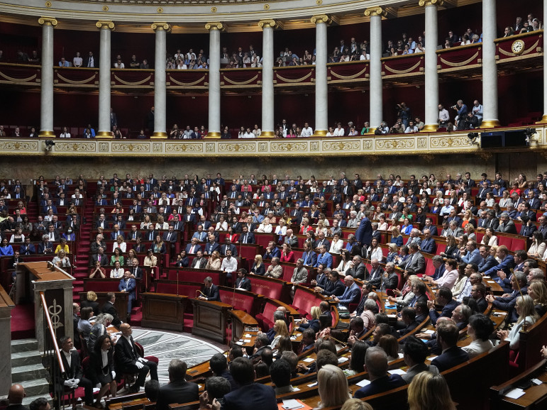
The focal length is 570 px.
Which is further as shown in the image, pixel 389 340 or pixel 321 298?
pixel 321 298

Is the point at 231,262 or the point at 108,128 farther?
the point at 108,128

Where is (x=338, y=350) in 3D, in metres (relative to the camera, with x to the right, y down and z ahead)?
(0.79, 1.76, 6.92)

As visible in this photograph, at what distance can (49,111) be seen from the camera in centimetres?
2397

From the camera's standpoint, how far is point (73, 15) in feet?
79.5

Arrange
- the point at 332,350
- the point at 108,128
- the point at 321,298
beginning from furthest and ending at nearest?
1. the point at 108,128
2. the point at 321,298
3. the point at 332,350

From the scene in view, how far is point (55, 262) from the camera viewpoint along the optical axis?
44.3 ft

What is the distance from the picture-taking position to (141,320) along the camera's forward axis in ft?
44.2

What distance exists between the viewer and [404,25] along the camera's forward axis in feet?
82.5

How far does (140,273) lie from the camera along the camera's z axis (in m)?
14.2

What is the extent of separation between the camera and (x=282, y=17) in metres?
24.2

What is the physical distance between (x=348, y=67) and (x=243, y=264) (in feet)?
38.3

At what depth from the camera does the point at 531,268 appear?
8.48m

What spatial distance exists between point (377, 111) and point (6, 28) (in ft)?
56.4

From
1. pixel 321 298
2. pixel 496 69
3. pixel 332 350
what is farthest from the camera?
pixel 496 69

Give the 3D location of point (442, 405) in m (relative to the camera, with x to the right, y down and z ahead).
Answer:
(0.99, 1.17, 3.37)

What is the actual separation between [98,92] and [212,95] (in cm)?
522

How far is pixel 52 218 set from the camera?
17269mm

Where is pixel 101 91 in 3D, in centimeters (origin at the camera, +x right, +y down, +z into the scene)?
(-739, -487, 2457)

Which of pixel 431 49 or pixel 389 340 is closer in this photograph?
pixel 389 340

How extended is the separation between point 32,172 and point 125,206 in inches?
263

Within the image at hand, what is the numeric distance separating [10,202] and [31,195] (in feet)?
10.2

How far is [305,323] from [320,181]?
13.3 metres
